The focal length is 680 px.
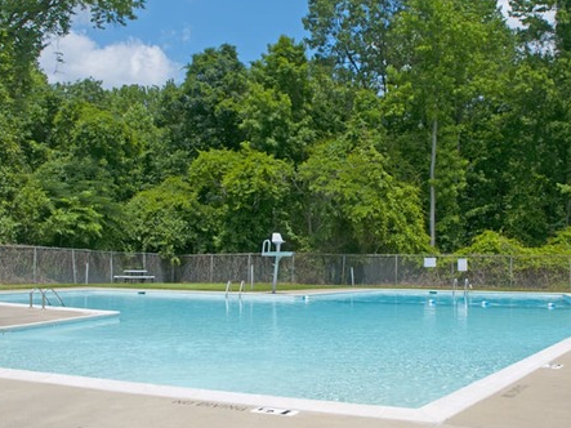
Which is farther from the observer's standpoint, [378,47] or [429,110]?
[378,47]

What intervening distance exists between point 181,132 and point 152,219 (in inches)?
359

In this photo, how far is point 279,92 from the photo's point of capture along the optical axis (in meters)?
38.6

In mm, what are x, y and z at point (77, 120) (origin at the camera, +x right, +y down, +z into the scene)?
(-12023, -5442, 40061)

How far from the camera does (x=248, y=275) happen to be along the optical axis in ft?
115

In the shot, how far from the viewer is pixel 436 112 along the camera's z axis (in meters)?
37.0

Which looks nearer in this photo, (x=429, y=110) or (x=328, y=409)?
(x=328, y=409)

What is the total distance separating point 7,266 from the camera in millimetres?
29553

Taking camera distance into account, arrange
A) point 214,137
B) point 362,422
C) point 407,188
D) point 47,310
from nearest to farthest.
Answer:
1. point 362,422
2. point 47,310
3. point 407,188
4. point 214,137

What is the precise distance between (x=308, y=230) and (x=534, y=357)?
27.1m

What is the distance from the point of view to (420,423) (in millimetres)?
5689

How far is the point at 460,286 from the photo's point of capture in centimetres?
3186

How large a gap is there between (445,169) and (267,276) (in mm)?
11686

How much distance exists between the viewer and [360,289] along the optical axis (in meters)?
29.7

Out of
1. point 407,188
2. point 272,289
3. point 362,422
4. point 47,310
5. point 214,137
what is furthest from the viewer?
point 214,137

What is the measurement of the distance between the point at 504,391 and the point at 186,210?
3159 cm

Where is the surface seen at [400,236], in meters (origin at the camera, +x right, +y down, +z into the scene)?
(5.75, 1.13, 33.81)

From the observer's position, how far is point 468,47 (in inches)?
1439

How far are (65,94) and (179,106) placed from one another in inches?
460

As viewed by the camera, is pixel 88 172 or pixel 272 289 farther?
pixel 88 172

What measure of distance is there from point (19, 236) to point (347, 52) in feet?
80.4

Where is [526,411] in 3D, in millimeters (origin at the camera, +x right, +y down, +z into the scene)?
(2192, 1799, 6124)

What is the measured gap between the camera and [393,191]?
34.4 metres
